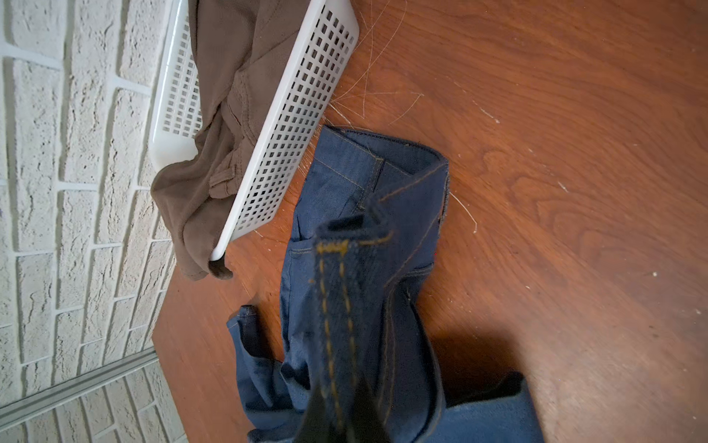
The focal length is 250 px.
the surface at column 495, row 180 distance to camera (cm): 21.8
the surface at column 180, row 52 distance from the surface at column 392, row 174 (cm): 36.1
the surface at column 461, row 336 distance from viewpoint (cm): 24.1
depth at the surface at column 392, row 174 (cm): 26.7
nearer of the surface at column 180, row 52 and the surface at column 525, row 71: surface at column 525, row 71
